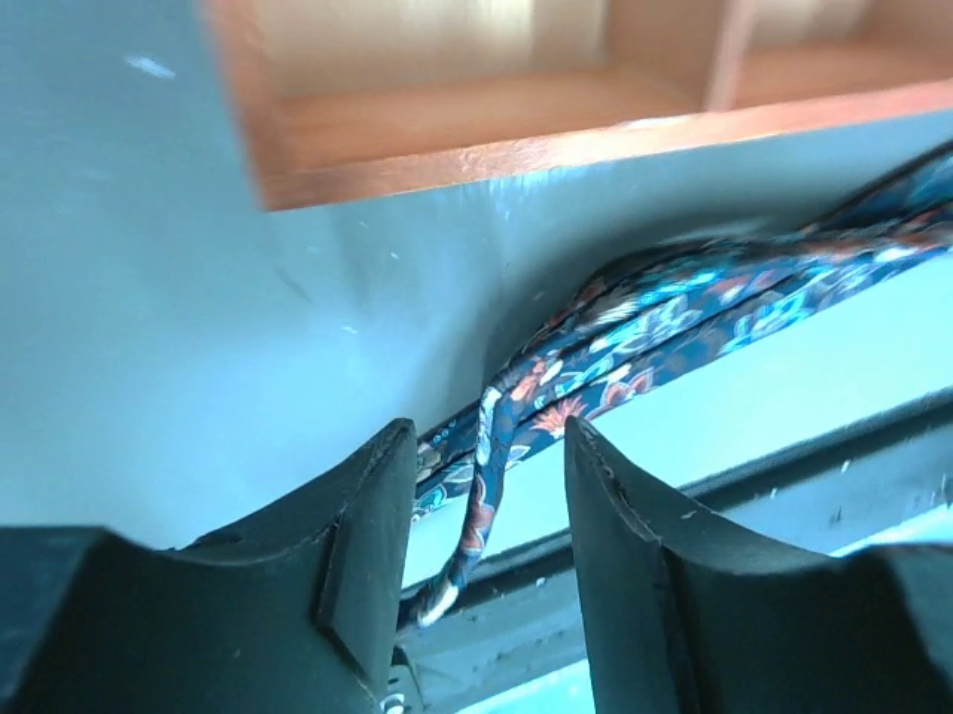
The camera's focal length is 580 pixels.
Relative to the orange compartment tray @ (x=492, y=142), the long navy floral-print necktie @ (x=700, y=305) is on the right in the image.
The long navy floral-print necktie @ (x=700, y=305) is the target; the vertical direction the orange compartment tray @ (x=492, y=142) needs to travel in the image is down.
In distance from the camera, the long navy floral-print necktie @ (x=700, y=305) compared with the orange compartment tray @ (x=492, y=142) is farther.
